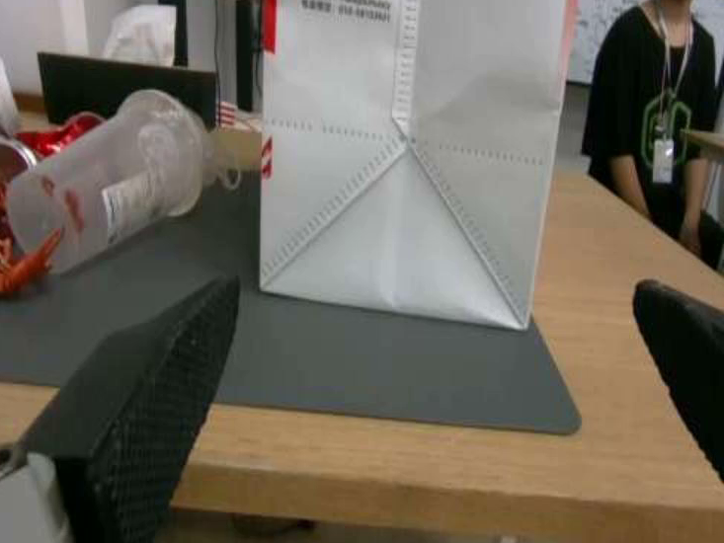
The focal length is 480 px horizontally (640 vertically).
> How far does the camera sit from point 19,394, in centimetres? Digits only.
25.2
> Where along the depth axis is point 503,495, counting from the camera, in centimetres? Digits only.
21.0
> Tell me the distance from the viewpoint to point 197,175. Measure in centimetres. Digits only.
44.2
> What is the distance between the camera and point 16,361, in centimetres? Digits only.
27.2
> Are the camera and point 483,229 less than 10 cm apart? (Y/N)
N
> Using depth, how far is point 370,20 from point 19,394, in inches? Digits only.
9.6
